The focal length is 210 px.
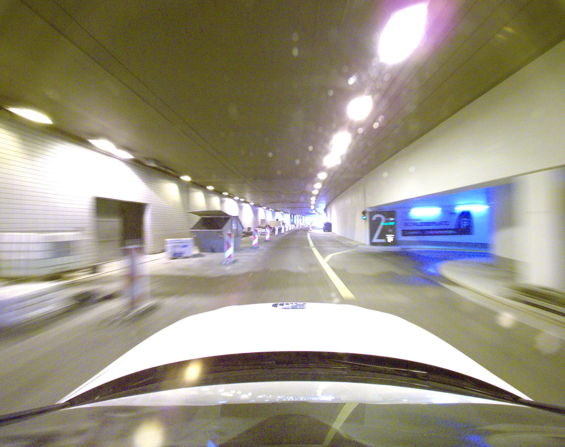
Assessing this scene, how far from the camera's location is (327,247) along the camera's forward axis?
43.4 ft

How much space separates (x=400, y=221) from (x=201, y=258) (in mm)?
11471

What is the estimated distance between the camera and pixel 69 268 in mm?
5568

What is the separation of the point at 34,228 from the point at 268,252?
8.07 metres

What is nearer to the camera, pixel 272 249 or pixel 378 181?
pixel 378 181

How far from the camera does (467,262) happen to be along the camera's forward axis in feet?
24.7

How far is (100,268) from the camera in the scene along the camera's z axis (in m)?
6.90

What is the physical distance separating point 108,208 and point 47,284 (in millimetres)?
6203

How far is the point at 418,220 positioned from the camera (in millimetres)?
12850

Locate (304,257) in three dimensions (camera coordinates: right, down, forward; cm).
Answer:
(80, 156, 948)

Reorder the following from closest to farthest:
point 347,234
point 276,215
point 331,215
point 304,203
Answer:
point 347,234 < point 304,203 < point 331,215 < point 276,215

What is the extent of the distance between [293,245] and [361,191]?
5867mm

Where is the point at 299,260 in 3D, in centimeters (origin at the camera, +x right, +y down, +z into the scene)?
(52, 155, 865)

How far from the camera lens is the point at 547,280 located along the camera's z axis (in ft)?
12.4

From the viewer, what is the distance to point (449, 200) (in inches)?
498

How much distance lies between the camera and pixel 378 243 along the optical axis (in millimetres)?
12798

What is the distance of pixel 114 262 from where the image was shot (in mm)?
8446

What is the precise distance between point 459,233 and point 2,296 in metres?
17.2

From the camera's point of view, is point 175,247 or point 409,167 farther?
point 175,247

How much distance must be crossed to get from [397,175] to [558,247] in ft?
19.6

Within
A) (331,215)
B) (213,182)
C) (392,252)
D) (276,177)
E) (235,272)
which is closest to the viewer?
(235,272)

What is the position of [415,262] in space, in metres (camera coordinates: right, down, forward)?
(4.89, 1.50, 8.04)

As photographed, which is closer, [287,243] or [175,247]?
[175,247]
